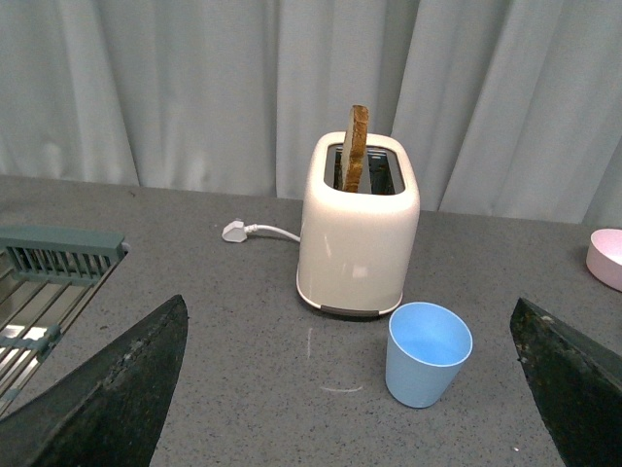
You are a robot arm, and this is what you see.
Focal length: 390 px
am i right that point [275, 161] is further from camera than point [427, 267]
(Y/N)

Y

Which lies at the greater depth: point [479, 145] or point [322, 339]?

point [479, 145]

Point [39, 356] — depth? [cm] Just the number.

45.2

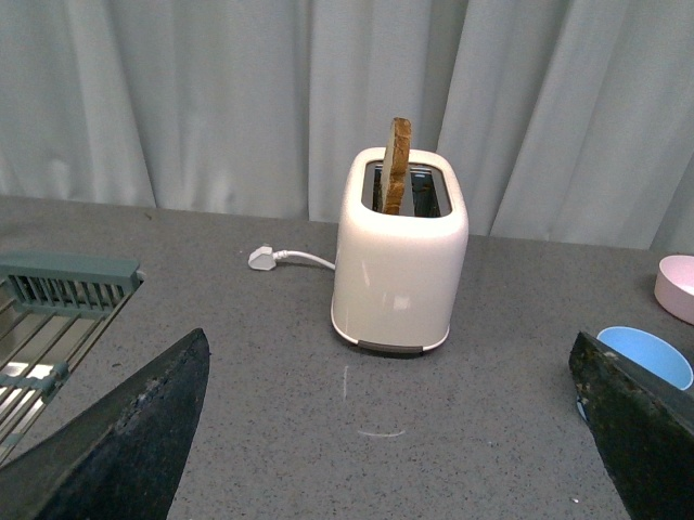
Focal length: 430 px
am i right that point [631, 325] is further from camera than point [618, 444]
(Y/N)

Y

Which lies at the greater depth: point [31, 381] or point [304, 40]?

point [304, 40]

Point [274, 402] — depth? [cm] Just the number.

42.6

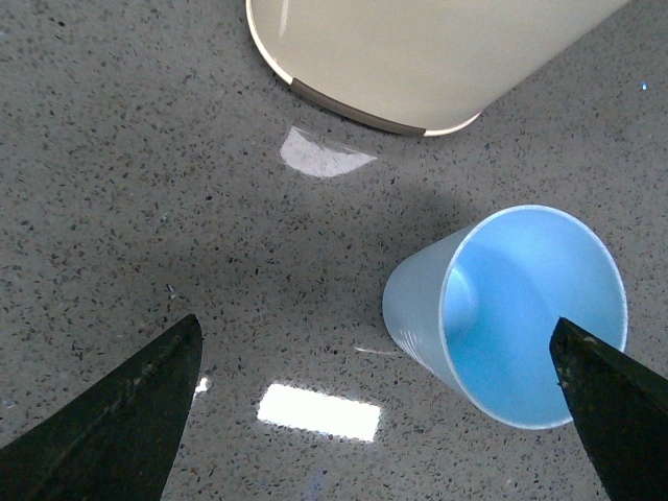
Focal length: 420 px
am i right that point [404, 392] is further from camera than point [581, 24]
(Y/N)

Y

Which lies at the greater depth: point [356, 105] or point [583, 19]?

point [356, 105]

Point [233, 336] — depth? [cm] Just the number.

19.6

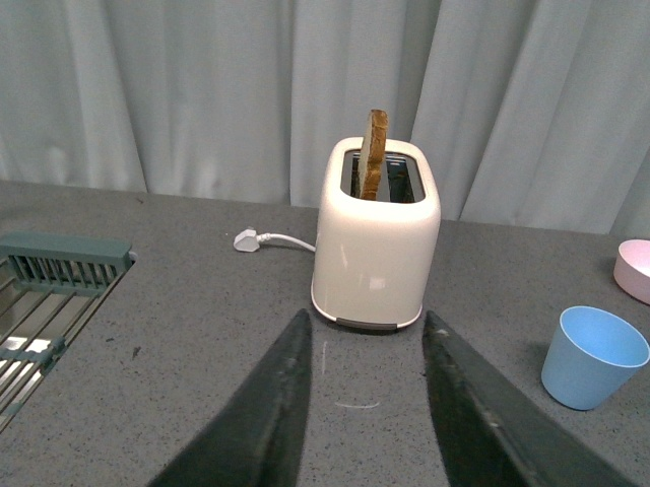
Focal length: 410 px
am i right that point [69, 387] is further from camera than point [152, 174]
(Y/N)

N

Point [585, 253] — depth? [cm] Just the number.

66.4

